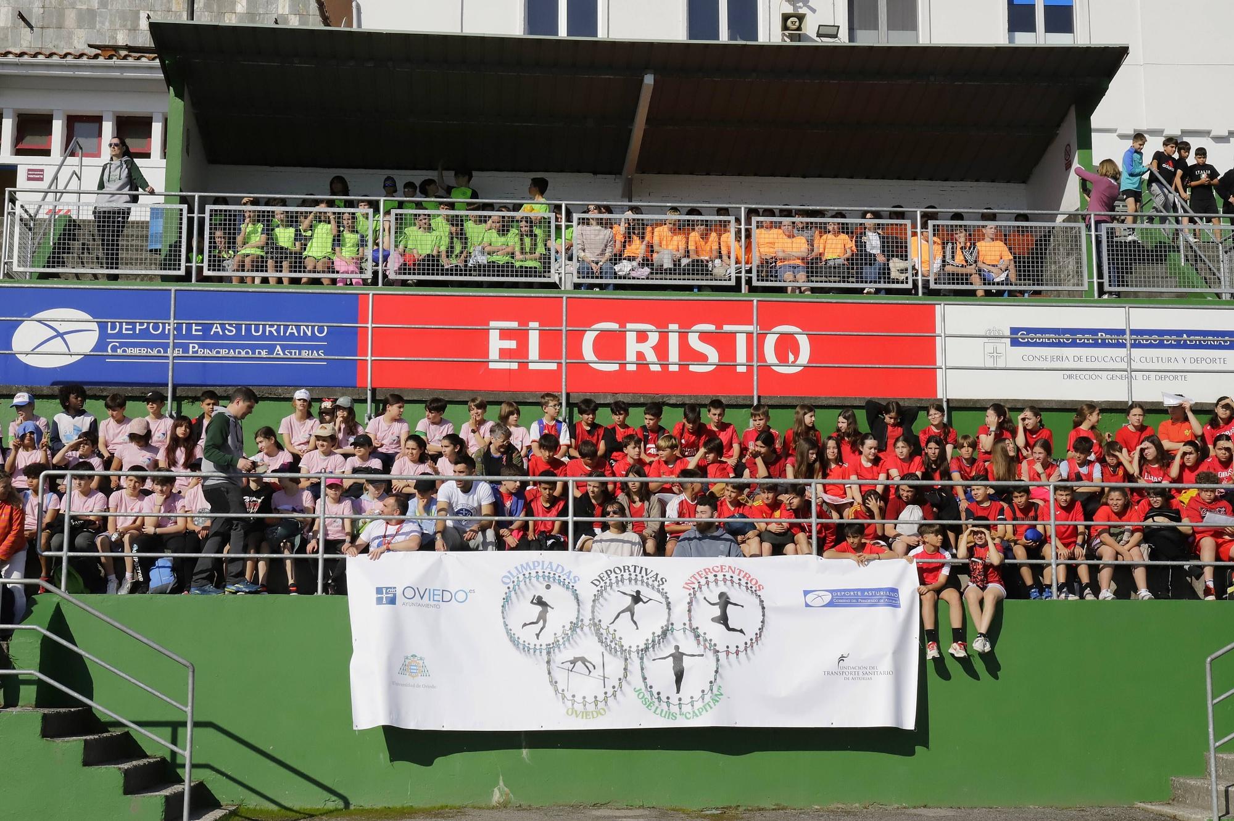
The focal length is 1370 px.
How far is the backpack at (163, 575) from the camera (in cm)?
1162.5
